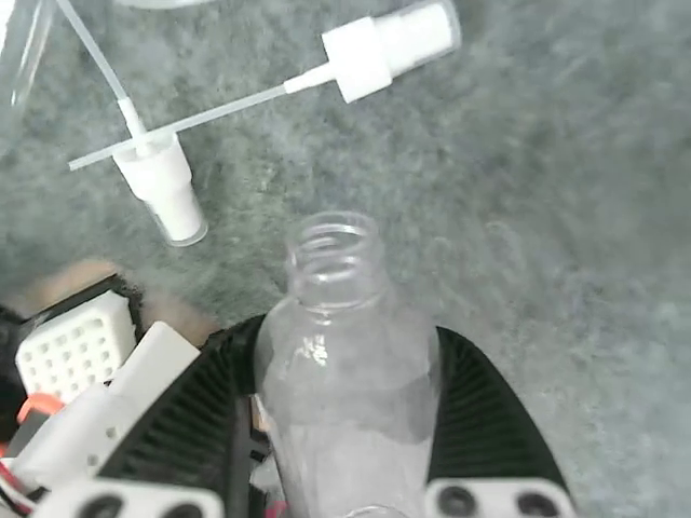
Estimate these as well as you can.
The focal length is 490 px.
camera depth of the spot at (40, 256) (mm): 219
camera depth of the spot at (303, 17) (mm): 173
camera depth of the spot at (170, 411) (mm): 97
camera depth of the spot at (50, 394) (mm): 228
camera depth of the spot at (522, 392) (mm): 236
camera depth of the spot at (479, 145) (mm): 189
